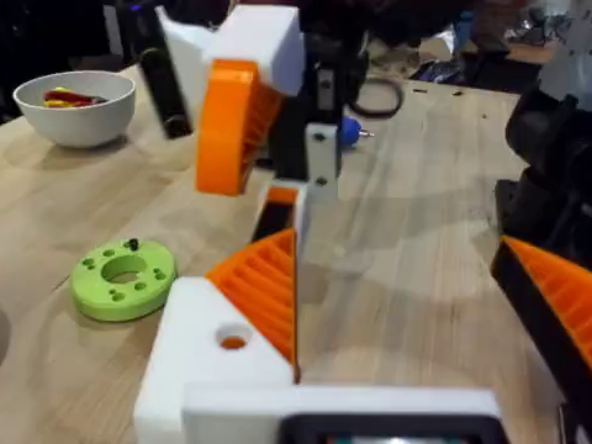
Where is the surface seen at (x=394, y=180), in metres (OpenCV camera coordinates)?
(0.126, -0.053, 0.580)

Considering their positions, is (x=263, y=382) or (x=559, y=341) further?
(x=559, y=341)

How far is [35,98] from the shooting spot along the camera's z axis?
1.974 ft

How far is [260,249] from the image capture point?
179 mm

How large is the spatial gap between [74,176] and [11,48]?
2.054 metres

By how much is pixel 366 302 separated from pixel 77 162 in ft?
1.382

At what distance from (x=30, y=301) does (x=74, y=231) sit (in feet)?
0.330

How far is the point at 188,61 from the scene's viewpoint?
324 mm

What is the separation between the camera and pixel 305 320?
377mm

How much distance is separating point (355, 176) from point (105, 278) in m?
0.328

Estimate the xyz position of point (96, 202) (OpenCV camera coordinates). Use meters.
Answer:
(-0.225, -0.022, 0.505)

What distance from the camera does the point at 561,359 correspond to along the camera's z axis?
0.585ft

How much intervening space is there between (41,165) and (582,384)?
60.4 centimetres

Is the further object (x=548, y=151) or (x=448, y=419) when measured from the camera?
(x=548, y=151)

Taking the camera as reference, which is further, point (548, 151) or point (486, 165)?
point (486, 165)

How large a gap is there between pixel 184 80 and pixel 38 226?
246 mm

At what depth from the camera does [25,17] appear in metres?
1.973

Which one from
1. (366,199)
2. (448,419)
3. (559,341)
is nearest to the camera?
(448,419)

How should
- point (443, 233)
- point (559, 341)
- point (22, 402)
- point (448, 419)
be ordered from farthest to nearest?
point (443, 233) > point (22, 402) > point (559, 341) > point (448, 419)

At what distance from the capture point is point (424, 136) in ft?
2.296

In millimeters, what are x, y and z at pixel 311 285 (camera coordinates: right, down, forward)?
(14, 58, 412)

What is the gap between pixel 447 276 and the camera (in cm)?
43.2

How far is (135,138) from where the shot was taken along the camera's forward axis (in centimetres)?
64.5
